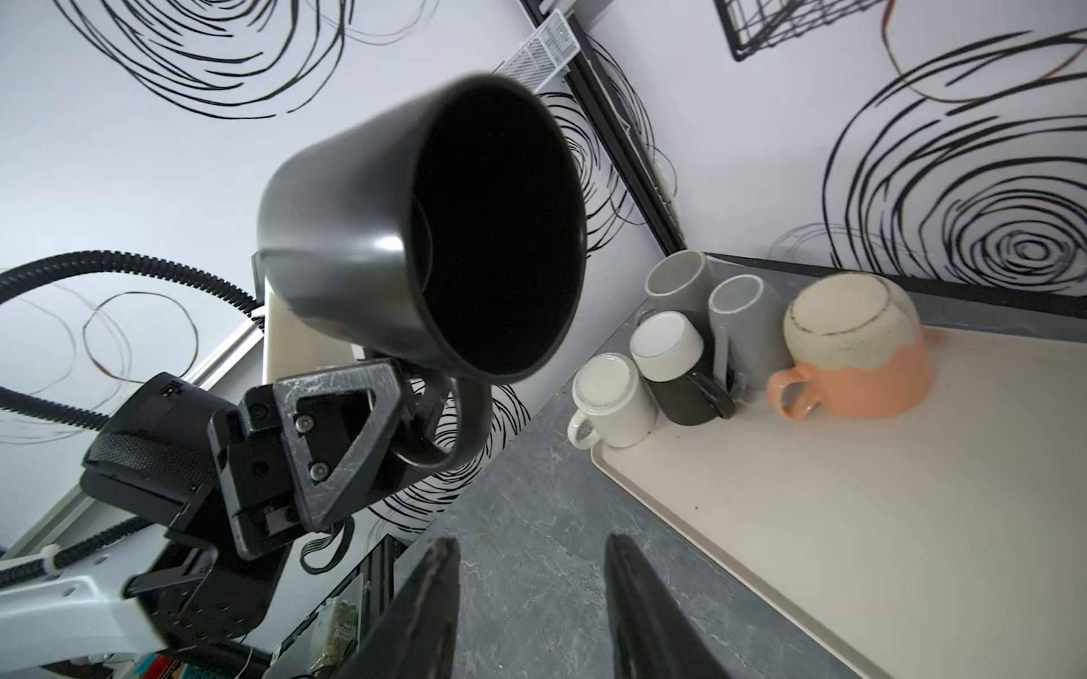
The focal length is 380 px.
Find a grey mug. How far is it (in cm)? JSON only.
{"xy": [745, 307], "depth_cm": 36.8}
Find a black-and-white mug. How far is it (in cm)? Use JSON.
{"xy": [673, 357], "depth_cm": 39.8}
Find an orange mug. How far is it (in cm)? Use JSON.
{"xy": [855, 340], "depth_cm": 29.1}
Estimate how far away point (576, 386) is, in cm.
47.0
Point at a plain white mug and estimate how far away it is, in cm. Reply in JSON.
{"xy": [613, 399], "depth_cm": 43.0}
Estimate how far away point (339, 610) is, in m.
0.575
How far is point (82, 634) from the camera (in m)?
0.234
